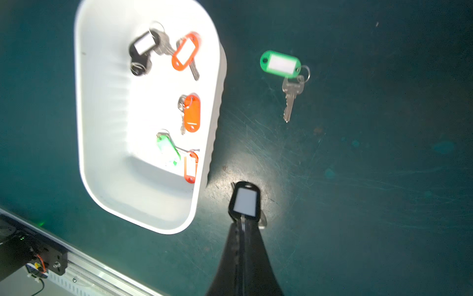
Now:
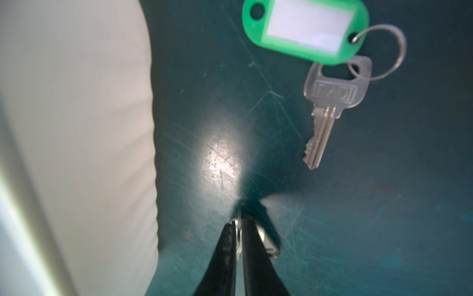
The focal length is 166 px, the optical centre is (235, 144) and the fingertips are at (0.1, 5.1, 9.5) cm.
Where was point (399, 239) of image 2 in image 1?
[332, 158]
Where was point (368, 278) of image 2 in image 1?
[320, 187]
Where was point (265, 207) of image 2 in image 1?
[267, 144]
